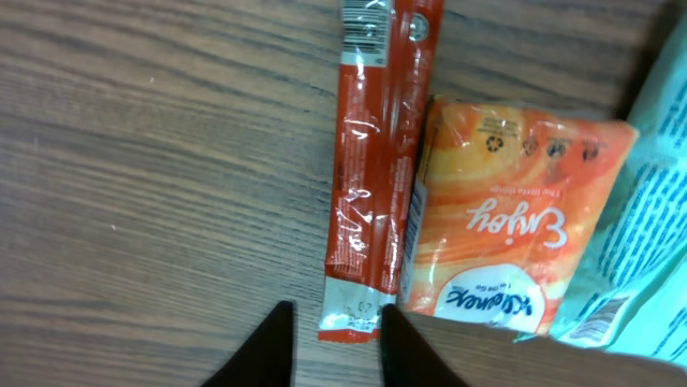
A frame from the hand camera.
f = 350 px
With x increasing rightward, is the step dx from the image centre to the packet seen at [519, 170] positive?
Yes
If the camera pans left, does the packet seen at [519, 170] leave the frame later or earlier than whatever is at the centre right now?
Earlier
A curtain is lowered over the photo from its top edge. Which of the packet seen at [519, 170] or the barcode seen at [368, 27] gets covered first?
The barcode
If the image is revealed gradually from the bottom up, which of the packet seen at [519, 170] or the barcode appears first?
The packet
